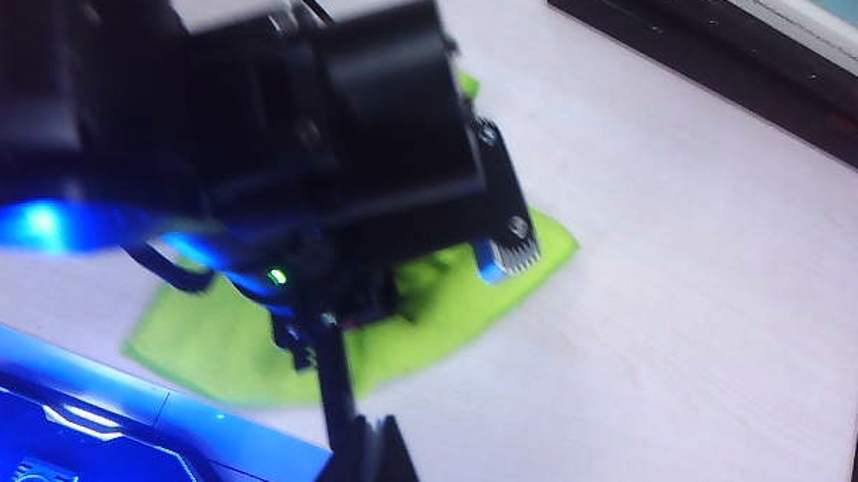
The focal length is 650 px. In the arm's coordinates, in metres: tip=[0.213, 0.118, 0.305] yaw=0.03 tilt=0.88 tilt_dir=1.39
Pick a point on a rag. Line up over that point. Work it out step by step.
Rag: pixel (214, 347)
Spot straight below the gripper: (292, 386)
Offset right in the picture ~ -0.043 m
Offset up in the picture ~ 0.019 m
Picture right, in the arm's axes = (cos(yaw), sin(yaw)) = (cos(0.03), sin(0.03)) = (1.000, 0.030)
Picture up, in the arm's axes = (-sin(yaw), cos(yaw)) = (-0.030, 1.000)
Move = offset right * picture right + offset up * picture up = -0.043 * (1.000, 0.030) + 0.019 * (-0.030, 1.000) = (-0.044, 0.018) m
Target = tip + move = (0.213, 0.118) + (-0.044, 0.018) = (0.169, 0.136) m
Length of the move = sqrt((-0.044)**2 + 0.018**2) = 0.048 m
Lined up before moving (within 0.02 m)? 0.048 >= 0.02, so no
